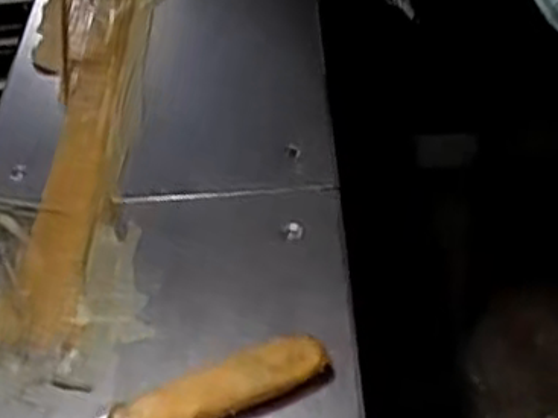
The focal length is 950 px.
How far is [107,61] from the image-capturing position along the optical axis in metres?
0.699

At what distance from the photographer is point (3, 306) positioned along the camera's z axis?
53.5cm

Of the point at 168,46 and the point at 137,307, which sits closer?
the point at 137,307

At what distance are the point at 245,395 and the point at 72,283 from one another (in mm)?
132

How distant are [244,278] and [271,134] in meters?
0.131

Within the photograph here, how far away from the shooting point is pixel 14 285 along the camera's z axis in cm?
54.5

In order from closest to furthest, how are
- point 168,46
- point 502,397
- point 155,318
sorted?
1. point 155,318
2. point 168,46
3. point 502,397

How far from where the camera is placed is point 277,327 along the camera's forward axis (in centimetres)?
51.7

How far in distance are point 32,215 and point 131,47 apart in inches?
7.31

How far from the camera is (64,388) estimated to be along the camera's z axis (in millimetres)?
495

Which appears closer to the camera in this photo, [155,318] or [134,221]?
[155,318]

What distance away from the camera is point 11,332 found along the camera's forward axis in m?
0.523

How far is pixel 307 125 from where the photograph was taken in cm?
63.7

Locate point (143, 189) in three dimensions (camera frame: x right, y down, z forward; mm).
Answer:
(-86, -13, 598)

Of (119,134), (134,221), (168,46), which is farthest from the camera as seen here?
(168,46)

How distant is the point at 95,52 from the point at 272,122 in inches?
6.11

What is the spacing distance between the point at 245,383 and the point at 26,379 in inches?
4.65

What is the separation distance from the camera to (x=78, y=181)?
597 millimetres

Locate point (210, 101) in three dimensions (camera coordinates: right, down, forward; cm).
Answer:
(-4.8, -7.6, 66.0)

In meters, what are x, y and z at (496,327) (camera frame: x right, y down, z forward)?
(0.307, 0.166, 1.385)

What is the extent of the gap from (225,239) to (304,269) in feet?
0.182

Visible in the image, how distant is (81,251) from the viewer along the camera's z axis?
1.834ft

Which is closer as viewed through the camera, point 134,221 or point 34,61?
point 134,221
